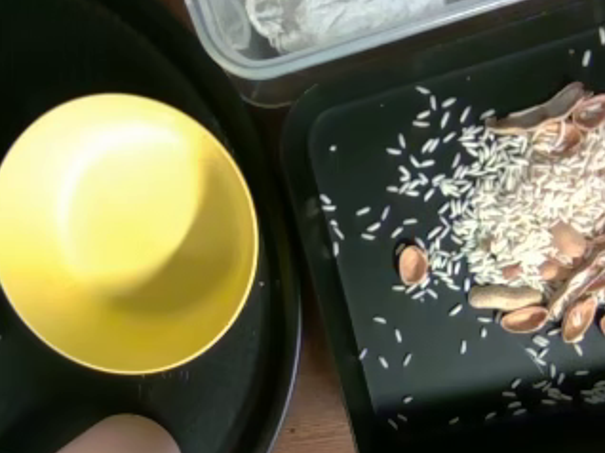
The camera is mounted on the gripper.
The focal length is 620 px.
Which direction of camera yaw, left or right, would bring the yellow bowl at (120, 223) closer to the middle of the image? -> Left.
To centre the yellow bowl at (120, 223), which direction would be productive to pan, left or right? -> Left.
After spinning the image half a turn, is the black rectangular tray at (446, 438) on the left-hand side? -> Yes.
